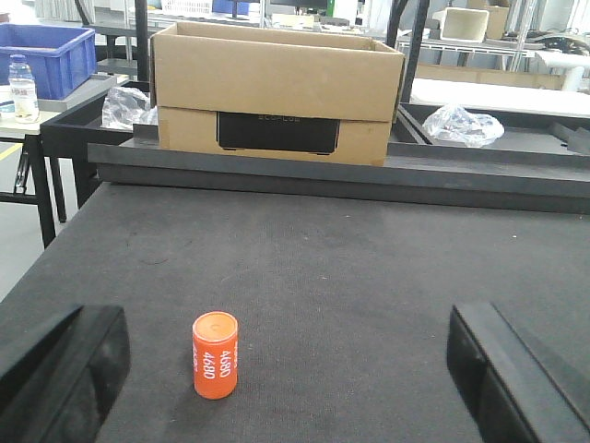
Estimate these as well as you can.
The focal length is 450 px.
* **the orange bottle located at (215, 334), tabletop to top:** 81 mm
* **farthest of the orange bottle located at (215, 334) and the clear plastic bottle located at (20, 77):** the clear plastic bottle
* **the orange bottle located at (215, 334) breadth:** 44 mm
